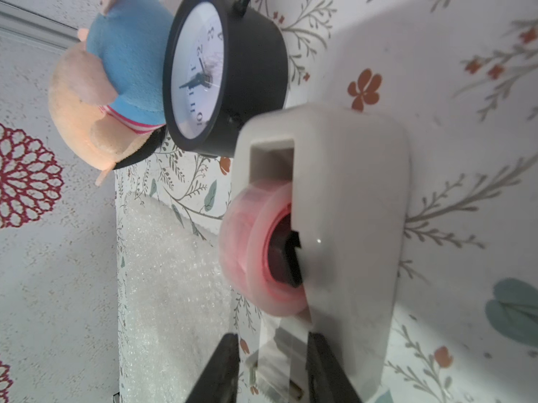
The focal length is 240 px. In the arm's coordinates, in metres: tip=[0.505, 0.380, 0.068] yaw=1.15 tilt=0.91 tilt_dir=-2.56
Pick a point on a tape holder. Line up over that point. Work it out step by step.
Tape holder: pixel (341, 188)
Spot straight below the gripper: (295, 338)
Error right in the image ≈ 0.028 m
Error up in the image ≈ 0.058 m
Image right, in the arm's axes = (cos(yaw), sin(yaw)) = (cos(1.15), sin(1.15)) = (0.408, 0.913)
Image up, in the arm's axes = (-sin(yaw), cos(yaw)) = (-0.913, 0.408)
Move = error right × image right + error up × image up = 0.028 × (0.408, 0.913) + 0.058 × (-0.913, 0.408) = (-0.042, 0.049) m
Target = tip + move = (0.505, 0.380) + (-0.042, 0.049) = (0.463, 0.429) m
Distance to move = √((-0.042)² + 0.049²) = 0.065 m
Lined up before moving (within 0.02 m)? 0.065 ≥ 0.02, so no
